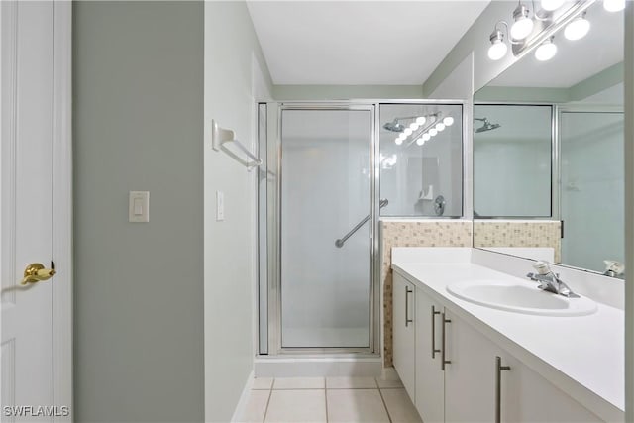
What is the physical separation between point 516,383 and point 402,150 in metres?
1.74

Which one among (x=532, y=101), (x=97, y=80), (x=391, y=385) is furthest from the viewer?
(x=391, y=385)

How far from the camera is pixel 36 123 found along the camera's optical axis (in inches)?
40.1

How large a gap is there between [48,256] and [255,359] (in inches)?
60.7

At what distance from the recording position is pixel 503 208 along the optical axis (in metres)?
1.88

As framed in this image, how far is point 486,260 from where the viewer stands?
1983 millimetres

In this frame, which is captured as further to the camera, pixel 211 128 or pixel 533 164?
pixel 533 164

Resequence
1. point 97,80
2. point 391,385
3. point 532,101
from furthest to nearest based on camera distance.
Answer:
point 391,385 > point 532,101 > point 97,80

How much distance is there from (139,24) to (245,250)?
1.23m

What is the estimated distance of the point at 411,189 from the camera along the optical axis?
2.33 m

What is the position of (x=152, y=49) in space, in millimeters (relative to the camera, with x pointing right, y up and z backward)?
(-609, 600, -1167)

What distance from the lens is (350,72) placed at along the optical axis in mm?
2922

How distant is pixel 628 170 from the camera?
0.36 metres

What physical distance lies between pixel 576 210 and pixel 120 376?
1.94 metres

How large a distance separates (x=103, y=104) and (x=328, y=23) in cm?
158

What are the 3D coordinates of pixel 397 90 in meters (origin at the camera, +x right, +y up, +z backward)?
(0.82, 1.22, -3.20)

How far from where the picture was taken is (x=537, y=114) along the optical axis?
1.55m

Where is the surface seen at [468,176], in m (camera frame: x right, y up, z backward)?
(1.07, 0.25, -2.23)

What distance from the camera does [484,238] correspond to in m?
2.03

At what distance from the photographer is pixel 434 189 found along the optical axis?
2324 mm

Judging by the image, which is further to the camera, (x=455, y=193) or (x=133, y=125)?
(x=455, y=193)

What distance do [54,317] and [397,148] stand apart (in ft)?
6.93
